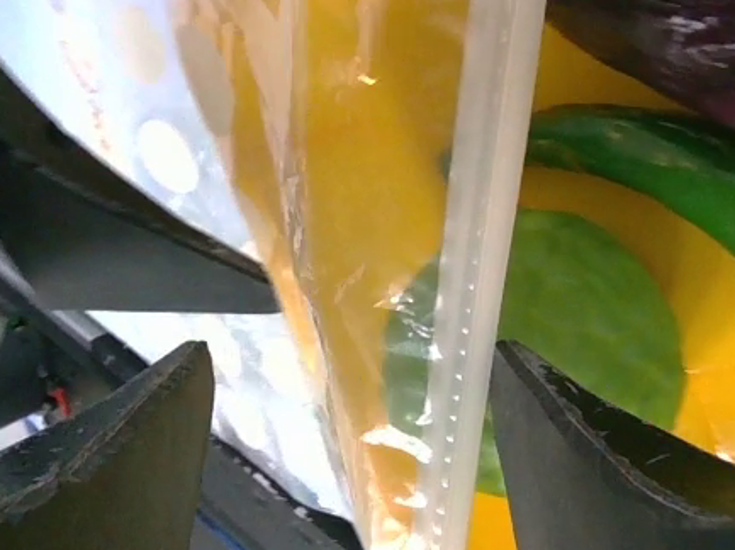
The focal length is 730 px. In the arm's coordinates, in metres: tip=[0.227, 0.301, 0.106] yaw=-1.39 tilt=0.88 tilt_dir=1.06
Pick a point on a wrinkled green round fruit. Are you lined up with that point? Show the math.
Wrinkled green round fruit: at (584, 304)
Spot straight below the gripper: (397, 330)
Error right in the image ≈ 0.027 m
Error up in the image ≈ 0.005 m
Image right, in the arm's axes = (cos(yaw), sin(yaw)) = (cos(-1.39), sin(-1.39)) = (0.180, -0.984)
Image up, in the arm's axes = (-sin(yaw), cos(yaw)) = (0.984, 0.180)
Move = error right × image right + error up × image up = 0.027 × (0.180, -0.984) + 0.005 × (0.984, 0.180) = (0.010, -0.026) m
Target = tip + move = (0.227, 0.301) + (0.010, -0.026) = (0.237, 0.275) m
Distance to move = √(0.010² + (-0.026)²) = 0.028 m
Lined up (within 0.02 m)? 0.028 ≥ 0.02, so no
